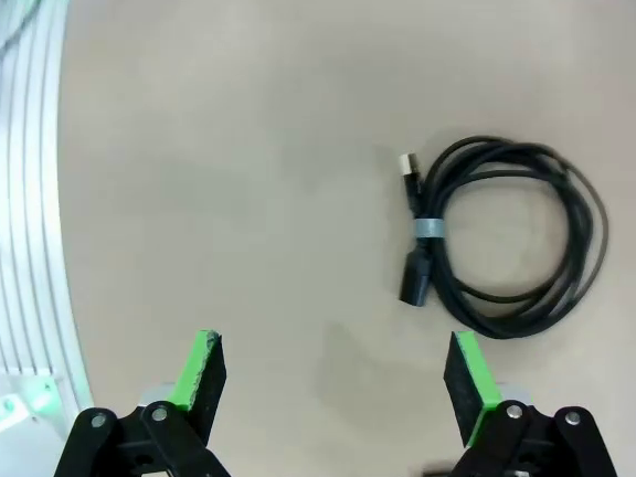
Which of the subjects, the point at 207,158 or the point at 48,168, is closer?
the point at 207,158

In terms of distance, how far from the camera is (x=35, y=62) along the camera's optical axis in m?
0.401

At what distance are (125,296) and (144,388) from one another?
6.7 centimetres

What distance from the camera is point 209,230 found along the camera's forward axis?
25.3 centimetres

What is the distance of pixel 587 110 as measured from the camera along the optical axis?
253 mm

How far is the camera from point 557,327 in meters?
0.250

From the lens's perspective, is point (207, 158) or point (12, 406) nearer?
point (207, 158)

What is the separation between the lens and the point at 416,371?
25.1 cm

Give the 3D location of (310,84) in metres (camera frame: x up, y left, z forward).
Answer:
(0.103, 0.005, 0.254)

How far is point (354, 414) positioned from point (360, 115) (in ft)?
0.654

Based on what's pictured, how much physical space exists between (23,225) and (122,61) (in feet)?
0.934

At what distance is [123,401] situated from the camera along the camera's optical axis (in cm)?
25.3

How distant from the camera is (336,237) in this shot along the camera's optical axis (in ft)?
0.828

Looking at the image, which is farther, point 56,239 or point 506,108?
point 56,239

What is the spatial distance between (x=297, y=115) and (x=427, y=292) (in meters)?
0.143

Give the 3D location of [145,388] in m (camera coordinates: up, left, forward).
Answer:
(-0.106, 0.123, 0.253)

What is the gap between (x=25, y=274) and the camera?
400 mm

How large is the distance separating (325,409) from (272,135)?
18.5cm

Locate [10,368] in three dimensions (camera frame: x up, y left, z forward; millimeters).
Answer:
(-171, 410, 400)

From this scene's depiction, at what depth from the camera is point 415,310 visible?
0.825 feet

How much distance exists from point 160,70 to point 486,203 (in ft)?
0.807
